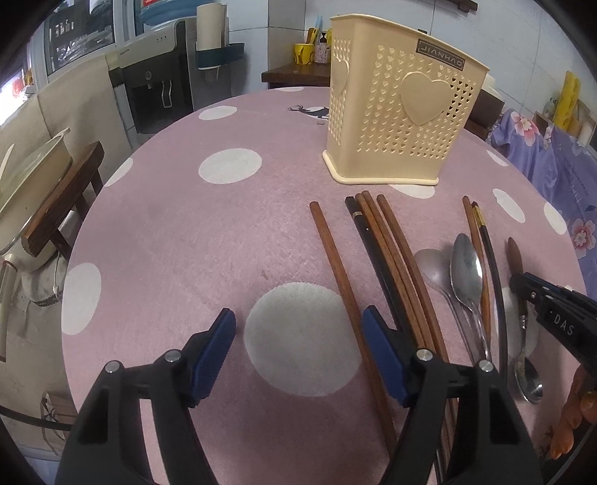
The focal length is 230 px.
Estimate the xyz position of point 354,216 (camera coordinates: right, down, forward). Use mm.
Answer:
(44, -27, 177)

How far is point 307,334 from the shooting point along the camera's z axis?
125 millimetres

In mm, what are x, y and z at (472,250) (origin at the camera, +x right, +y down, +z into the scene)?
(123, 0, 129)

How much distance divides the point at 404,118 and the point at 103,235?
0.966 feet

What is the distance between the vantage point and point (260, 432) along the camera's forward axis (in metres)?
0.089

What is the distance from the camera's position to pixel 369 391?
104 millimetres

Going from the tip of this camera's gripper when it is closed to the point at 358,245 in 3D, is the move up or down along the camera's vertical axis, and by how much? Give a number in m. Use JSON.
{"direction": "up", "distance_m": 0.039}

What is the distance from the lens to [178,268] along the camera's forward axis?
5.77 inches

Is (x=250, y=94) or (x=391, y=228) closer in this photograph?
(x=391, y=228)

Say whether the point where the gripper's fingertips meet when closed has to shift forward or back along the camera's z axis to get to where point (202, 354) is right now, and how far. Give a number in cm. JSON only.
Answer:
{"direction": "back", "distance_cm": 5.7}

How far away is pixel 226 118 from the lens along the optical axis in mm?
306

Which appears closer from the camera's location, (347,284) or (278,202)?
(347,284)

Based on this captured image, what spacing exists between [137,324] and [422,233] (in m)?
0.228

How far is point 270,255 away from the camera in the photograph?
0.156m

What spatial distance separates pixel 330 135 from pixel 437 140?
10.8 cm

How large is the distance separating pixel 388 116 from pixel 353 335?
0.545ft

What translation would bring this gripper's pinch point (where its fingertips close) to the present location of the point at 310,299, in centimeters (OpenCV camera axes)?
(0.7, -0.5, 0.7)

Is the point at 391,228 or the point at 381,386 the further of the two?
the point at 391,228

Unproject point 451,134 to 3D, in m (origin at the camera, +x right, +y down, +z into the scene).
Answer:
(0.151, -0.115, 0.168)

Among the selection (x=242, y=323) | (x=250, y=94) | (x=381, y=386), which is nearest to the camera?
(x=381, y=386)

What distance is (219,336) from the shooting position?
0.088 meters

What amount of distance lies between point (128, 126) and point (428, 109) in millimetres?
992

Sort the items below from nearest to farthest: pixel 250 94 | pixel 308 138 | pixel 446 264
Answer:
pixel 446 264
pixel 308 138
pixel 250 94

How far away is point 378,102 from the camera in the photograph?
5.54 inches

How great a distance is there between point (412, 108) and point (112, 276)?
279mm

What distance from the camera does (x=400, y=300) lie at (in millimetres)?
135

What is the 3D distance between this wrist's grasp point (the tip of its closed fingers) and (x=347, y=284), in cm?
3.5
